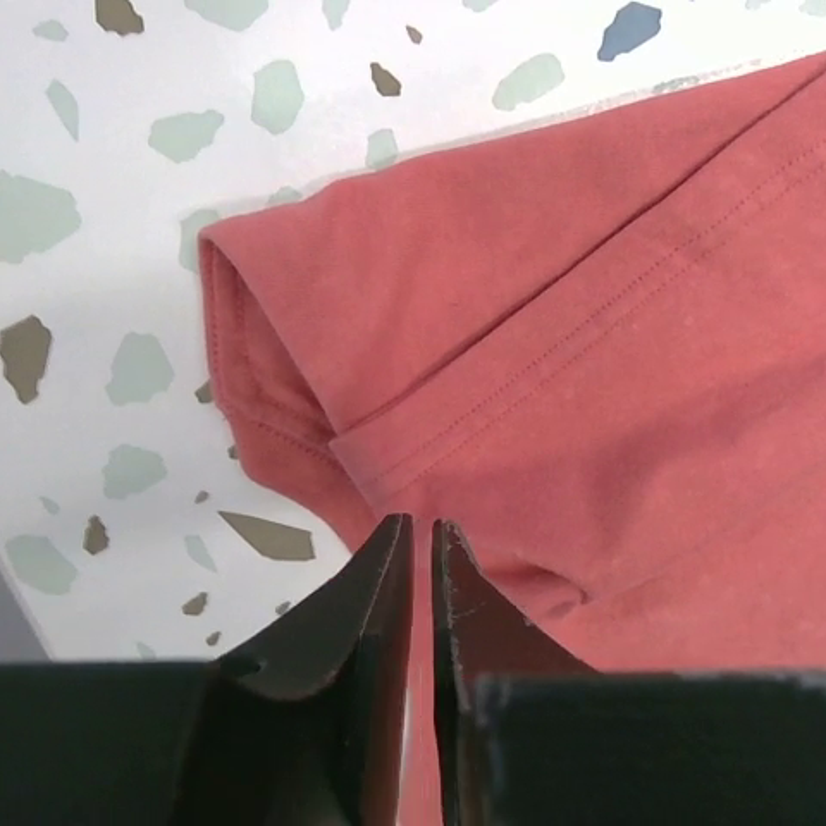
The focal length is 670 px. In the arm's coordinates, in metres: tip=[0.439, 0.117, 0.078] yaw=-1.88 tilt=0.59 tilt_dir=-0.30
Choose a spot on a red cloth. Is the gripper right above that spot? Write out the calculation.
Red cloth: at (671, 343)
Spot straight below the gripper: (429, 462)
Error right in the image ≈ 0.073 m
Error up in the image ≈ 0.033 m
Image right, in the arm's axes = (cos(yaw), sin(yaw)) = (cos(-1.88), sin(-1.88)) = (-0.304, -0.953)
Image up, in the arm's axes = (-sin(yaw), cos(yaw)) = (0.953, -0.304)
Move = error right * image right + error up * image up = 0.073 * (-0.304, -0.953) + 0.033 * (0.953, -0.304) = (0.009, -0.080) m
Goal = tip + move = (0.439, 0.117) + (0.009, -0.080) = (0.448, 0.037) m
Length of the move = sqrt(0.009^2 + (-0.080)^2) = 0.081 m
Lined up (within 0.02 m)? 0.081 >= 0.02, so no
